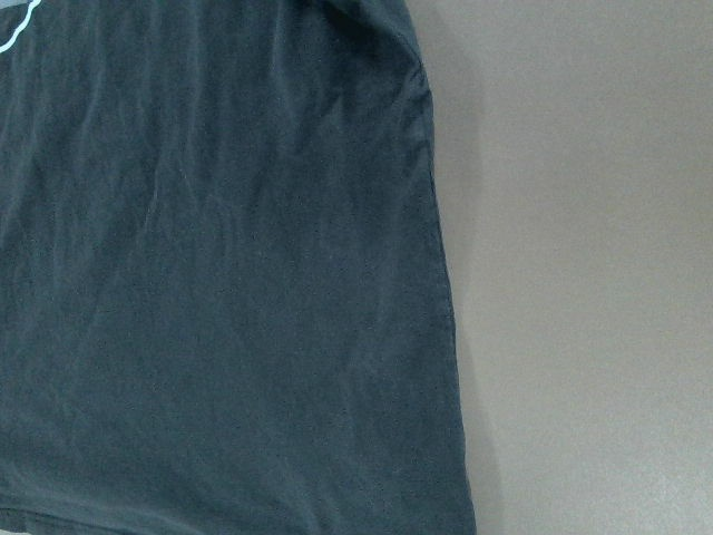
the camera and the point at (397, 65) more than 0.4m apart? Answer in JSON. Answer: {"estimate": false}
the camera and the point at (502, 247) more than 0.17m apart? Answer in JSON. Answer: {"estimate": true}
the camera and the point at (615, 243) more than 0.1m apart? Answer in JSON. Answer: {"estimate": true}
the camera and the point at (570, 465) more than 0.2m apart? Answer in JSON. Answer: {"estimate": true}
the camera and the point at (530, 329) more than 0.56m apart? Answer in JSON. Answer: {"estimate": false}
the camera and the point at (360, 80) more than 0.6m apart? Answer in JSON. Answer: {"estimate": false}
